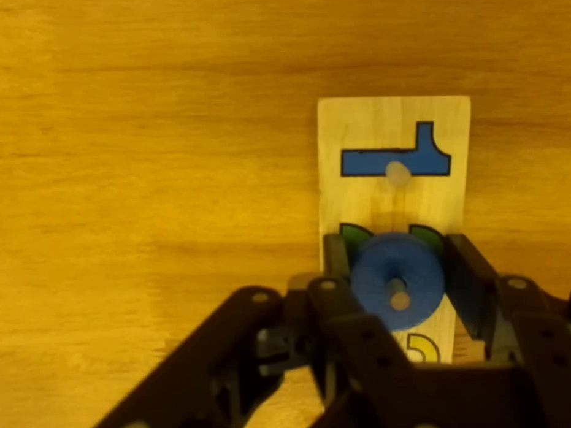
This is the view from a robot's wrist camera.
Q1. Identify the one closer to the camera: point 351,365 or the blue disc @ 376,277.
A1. It looks like point 351,365 is nearer.

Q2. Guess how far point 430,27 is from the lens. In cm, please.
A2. I'd estimate 16 centimeters.

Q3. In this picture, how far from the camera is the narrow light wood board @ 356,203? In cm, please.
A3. I'd say 16 centimeters.

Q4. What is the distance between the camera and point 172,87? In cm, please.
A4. The depth is 17 centimeters.

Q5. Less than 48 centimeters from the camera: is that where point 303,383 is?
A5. Yes

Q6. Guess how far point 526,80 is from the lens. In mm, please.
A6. About 157 millimeters.

